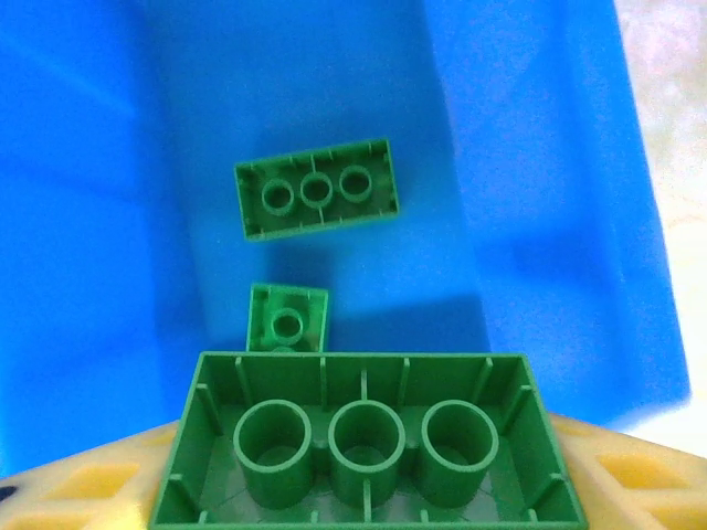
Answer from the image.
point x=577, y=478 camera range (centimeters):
6.6
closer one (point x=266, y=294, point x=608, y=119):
point x=608, y=119
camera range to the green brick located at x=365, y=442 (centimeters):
8.1
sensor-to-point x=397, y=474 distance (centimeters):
7.1
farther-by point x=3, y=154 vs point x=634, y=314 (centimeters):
2.1
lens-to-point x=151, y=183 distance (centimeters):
17.3
